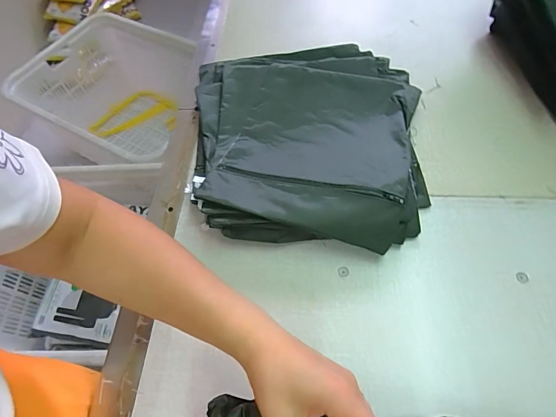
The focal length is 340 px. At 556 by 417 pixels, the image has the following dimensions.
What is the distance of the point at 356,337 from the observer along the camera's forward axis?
1.330ft

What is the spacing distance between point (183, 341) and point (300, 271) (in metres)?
0.167

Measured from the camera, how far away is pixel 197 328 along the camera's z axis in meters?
0.274

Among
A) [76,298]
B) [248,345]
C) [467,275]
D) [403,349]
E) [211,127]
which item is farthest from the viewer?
[76,298]

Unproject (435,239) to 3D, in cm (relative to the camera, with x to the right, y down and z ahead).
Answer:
(21.1, 4.2, 46.1)

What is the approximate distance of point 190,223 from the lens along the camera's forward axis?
1.631 feet

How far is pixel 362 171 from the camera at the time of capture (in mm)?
478

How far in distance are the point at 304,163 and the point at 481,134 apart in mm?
296

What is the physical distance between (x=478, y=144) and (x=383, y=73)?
199 mm

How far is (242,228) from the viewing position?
452 mm

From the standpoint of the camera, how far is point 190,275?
0.291m

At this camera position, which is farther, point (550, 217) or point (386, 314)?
point (550, 217)

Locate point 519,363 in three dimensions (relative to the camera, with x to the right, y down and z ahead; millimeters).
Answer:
(266, 171, 378)

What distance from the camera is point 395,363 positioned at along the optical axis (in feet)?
1.273

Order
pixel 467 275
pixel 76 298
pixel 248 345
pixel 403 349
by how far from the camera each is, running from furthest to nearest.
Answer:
1. pixel 76 298
2. pixel 467 275
3. pixel 403 349
4. pixel 248 345

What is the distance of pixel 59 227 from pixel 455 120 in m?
0.577

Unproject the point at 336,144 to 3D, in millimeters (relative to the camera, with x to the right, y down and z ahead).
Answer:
(89, -96, 520)

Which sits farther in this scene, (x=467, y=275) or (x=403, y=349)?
(x=467, y=275)

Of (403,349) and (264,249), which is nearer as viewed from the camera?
(403,349)

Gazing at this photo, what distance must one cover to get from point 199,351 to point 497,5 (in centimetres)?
77.3

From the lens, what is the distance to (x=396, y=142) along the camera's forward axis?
0.511 meters

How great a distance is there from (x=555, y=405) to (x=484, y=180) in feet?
0.937

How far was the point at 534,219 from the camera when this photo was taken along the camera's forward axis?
0.468m
